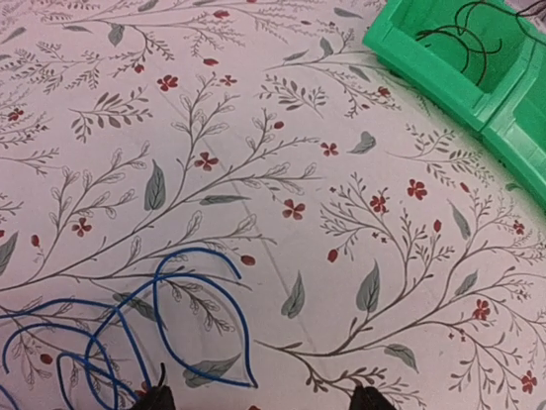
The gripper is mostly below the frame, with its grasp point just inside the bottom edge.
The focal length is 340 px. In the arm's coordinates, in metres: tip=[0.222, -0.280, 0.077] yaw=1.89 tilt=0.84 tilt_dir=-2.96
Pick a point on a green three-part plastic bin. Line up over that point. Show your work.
Green three-part plastic bin: at (516, 99)
Where the gripper would land: (242, 386)
Gap right in the picture ≈ 0.197 m
Gap up in the picture ≈ 0.178 m
Picture right, in the arm's axes = (cos(yaw), sin(yaw)) = (cos(1.89), sin(1.89)) = (-0.314, 0.949)
Picture up, in the arm's axes = (-sin(yaw), cos(yaw)) = (-0.949, -0.314)
Move = gap right * picture right + gap up * picture up = 0.197 * (-0.314, 0.949) + 0.178 * (-0.949, -0.314) = (-0.231, 0.131) m
Goal = tip + move = (0.222, -0.280) + (-0.231, 0.131) = (-0.009, -0.149) m
Length of the move = sqrt((-0.231)^2 + 0.131^2) = 0.266 m
Lined up before the move (within 0.02 m)? 0.266 >= 0.02, so no
